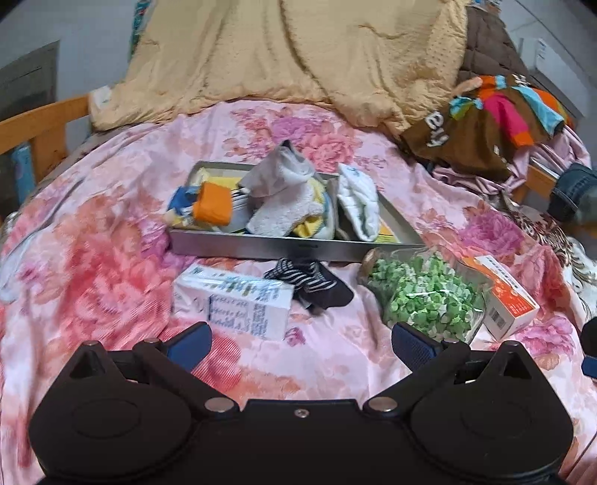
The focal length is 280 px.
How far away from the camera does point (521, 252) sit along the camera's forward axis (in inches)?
15.20

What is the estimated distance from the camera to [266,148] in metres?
0.621

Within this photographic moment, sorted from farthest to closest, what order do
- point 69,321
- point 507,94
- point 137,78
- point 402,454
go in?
1. point 137,78
2. point 507,94
3. point 69,321
4. point 402,454

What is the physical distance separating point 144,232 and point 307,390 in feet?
0.859

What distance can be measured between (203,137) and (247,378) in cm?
58.4

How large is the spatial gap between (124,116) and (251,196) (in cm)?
49.3

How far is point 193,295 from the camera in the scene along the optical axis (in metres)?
0.242

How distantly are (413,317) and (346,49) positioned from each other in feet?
3.188

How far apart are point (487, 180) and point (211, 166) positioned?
24.71 inches

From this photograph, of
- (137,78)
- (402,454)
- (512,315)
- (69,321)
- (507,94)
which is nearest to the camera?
(402,454)

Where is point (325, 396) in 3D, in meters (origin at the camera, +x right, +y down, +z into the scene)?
(0.019, 0.113, 0.208)

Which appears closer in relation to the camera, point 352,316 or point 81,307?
point 81,307

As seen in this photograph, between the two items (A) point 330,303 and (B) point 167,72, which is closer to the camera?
(A) point 330,303

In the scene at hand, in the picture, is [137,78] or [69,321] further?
[137,78]

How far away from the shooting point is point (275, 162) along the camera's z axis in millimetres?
311

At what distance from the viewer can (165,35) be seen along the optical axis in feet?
2.334

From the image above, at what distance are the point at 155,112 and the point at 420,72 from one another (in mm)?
810

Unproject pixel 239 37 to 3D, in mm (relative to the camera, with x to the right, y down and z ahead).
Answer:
(-202, -716, 683)

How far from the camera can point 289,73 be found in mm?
726

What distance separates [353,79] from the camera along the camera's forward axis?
0.780m

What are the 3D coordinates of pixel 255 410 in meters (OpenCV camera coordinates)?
(-0.011, 0.036, 0.058)

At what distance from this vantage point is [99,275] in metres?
0.215

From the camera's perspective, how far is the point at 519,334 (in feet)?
0.930
